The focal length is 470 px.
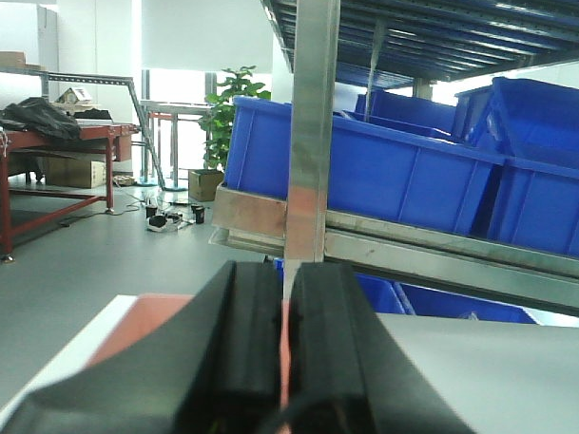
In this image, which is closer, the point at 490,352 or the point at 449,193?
the point at 490,352

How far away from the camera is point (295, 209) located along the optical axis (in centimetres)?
74.9

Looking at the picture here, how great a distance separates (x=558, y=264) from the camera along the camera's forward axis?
79.7 centimetres

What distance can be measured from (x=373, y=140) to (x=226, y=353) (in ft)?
2.383

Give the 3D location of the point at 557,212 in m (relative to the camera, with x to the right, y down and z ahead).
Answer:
(0.445, -0.009, 0.803)

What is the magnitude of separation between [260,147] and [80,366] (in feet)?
1.457

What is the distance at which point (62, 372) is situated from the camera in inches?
19.46

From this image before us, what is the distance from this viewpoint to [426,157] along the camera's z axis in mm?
785

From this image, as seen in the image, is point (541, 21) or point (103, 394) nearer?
point (103, 394)

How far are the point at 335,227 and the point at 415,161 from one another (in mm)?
172

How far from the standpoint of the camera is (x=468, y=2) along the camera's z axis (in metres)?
0.987

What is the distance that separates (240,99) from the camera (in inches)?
30.90

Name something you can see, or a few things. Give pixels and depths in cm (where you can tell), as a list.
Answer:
- red workbench (41, 144)
- pink tub (142, 324): 51.4 cm

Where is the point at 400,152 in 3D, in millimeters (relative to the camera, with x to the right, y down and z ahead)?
(184, -108, 782)

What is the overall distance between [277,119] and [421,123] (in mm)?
842

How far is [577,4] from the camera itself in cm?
90.3

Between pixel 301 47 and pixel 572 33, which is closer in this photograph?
pixel 301 47

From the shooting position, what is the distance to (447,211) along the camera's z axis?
31.76 inches
